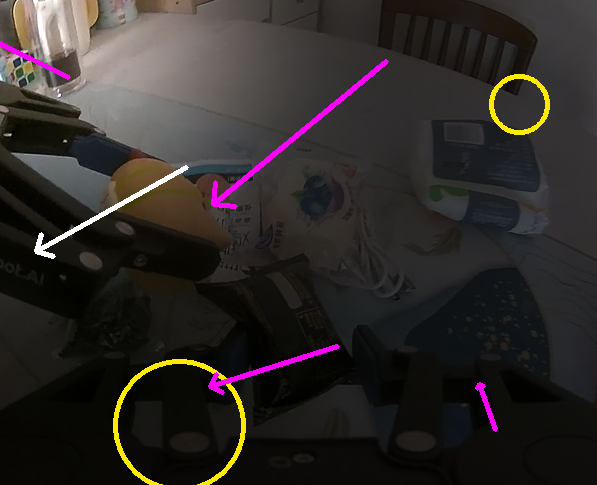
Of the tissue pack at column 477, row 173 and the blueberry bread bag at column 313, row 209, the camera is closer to the blueberry bread bag.
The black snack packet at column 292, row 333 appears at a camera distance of 13.5 cm.
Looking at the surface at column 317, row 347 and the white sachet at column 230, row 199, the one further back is the white sachet at column 230, row 199.
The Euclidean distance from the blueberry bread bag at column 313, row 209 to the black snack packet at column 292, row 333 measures 10.8 cm.
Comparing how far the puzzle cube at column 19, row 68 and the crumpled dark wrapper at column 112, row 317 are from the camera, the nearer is the crumpled dark wrapper.
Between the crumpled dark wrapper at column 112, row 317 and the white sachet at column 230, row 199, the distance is 12.7 cm.
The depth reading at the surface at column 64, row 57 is 39.1 cm.
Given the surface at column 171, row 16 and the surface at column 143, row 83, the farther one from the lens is the surface at column 171, row 16.
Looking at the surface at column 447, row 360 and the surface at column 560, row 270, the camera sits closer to the surface at column 447, row 360.
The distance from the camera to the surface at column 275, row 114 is 38.2 cm.
